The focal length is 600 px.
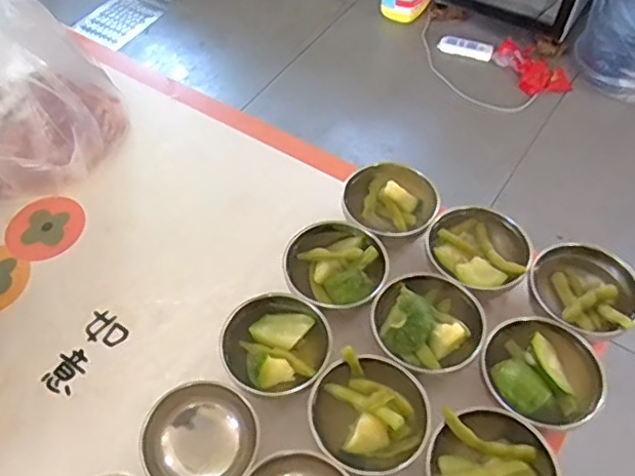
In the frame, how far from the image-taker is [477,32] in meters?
1.864

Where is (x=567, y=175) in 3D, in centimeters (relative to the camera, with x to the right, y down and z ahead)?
(64.5, -16.0, 160.7)

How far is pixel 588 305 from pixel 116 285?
50.6cm

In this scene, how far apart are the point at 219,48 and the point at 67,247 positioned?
52.89 inches

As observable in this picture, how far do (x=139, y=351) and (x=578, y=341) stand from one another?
438mm

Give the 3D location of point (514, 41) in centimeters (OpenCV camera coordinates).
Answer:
(58.5, -58.5, 184.1)

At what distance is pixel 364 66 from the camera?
1.911 meters

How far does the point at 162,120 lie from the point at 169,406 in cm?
43.2

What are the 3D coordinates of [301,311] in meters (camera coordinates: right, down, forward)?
(-0.017, 0.074, 0.608)

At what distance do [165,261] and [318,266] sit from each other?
18.0 centimetres

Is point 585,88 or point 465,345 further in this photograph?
point 585,88

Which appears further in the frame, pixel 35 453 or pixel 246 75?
pixel 246 75

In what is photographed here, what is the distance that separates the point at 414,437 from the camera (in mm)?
544

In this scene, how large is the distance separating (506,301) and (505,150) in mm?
1049

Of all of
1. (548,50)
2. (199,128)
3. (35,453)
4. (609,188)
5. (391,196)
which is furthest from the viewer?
(548,50)

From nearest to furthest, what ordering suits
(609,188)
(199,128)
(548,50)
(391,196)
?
(391,196) → (199,128) → (609,188) → (548,50)

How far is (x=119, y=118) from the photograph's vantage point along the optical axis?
2.602 ft

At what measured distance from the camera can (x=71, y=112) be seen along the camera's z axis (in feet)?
2.279

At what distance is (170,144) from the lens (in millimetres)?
799

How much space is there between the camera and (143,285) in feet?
2.207

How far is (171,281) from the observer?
2.215 feet

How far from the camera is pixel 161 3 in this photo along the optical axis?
78.57 inches
